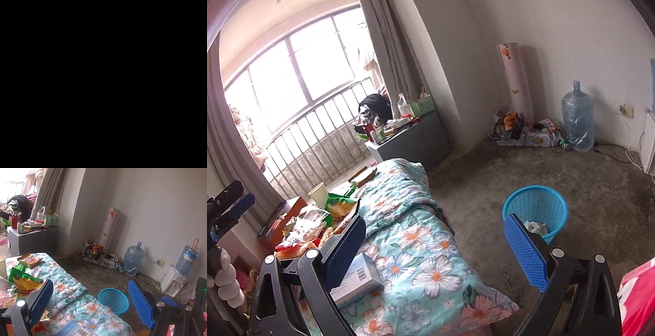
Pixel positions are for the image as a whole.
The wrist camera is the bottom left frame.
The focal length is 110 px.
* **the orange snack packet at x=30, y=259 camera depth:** 0.44 metres.
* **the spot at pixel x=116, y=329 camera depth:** 0.29 metres.
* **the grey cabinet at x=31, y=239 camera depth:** 0.95 metres.
